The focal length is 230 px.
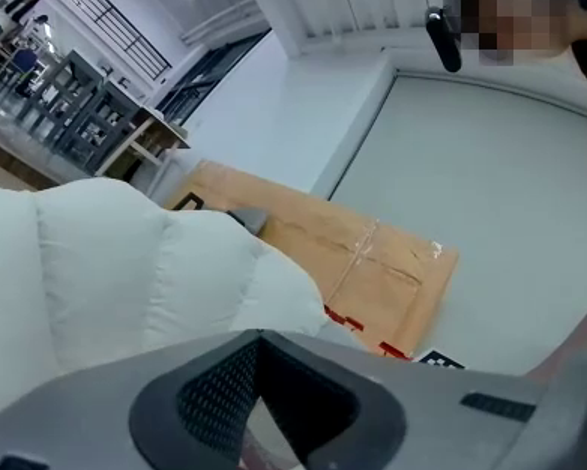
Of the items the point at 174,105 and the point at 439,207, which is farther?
the point at 174,105

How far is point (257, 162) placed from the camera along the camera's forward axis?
5.183 ft

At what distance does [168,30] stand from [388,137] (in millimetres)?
7286

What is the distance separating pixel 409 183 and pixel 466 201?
33.6 cm

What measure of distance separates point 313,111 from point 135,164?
2.12m

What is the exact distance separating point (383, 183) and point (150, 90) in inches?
270.72

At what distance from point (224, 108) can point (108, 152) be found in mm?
1293

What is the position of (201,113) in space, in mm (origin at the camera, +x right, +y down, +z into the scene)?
(-1087, -1495, 2398)

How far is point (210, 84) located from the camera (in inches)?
138.60

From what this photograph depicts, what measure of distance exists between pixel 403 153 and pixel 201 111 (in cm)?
233.0

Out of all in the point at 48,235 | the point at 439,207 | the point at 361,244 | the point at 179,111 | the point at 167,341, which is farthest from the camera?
the point at 179,111

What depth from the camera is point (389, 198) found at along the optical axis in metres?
1.29

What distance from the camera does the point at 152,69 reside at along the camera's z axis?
185.82 inches

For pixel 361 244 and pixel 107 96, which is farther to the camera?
pixel 107 96

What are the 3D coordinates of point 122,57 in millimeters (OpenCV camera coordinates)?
(-4374, -4732, 3950)

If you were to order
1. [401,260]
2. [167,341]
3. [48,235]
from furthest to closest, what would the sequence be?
[401,260]
[167,341]
[48,235]

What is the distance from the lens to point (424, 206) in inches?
47.27

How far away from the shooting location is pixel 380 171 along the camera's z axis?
138.5cm

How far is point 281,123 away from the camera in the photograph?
166.7 centimetres

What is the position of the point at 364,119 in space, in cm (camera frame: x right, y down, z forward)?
(51.2, -80.2, 147.5)

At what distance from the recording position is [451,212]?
1128 mm

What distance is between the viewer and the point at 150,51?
4436mm

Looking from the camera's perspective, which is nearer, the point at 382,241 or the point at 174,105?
the point at 382,241
